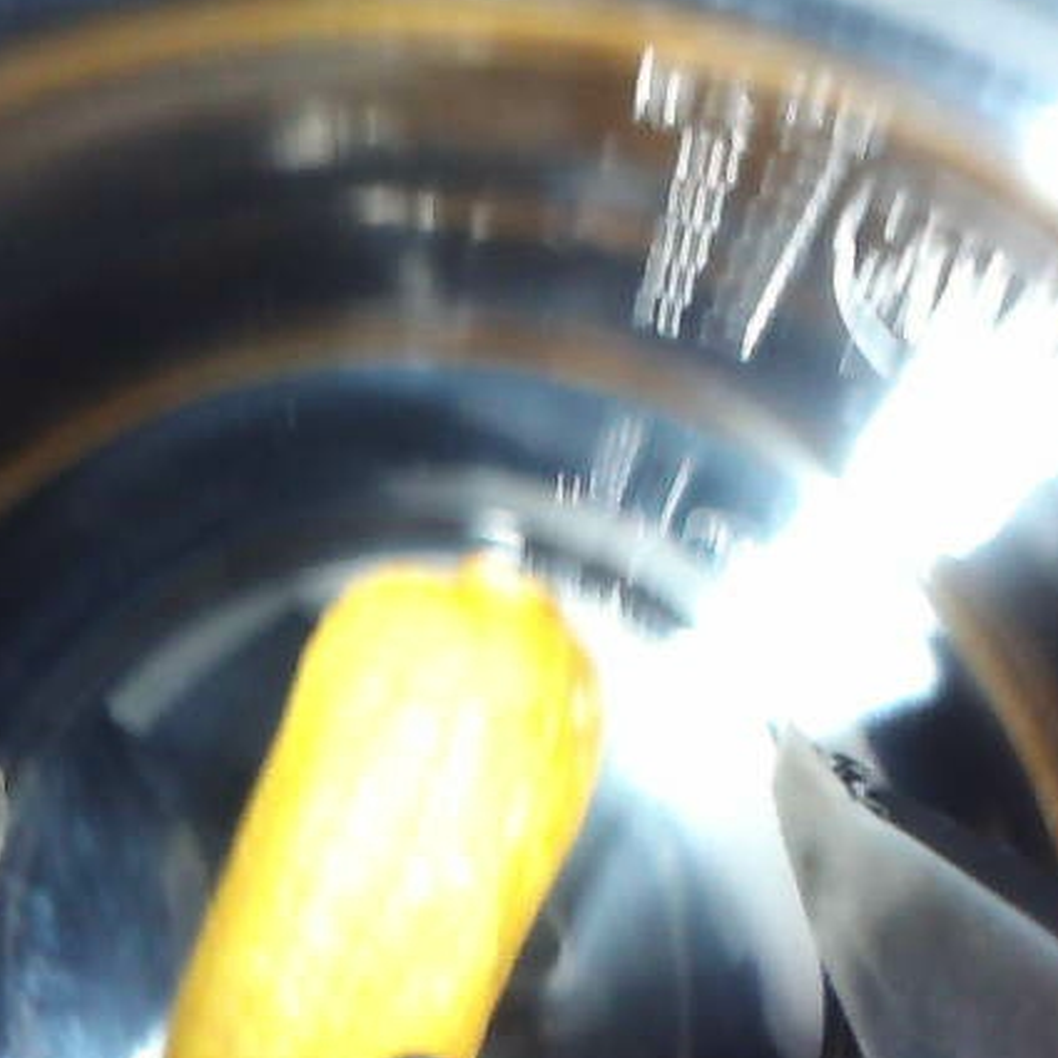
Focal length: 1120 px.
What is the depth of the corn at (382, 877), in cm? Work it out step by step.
Actual size ≈ 3.5 cm
Edges: (238, 831), (531, 926)
Size in the image = √((531 − 238)² + (926 − 831)²) = 308 px
Depth = focal length × actual size ÷ size in the image = 1120 × 3.5 ÷ 308 = 12.7 cm
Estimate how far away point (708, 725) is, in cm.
17.9
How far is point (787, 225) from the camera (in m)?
0.133
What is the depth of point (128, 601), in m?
0.181
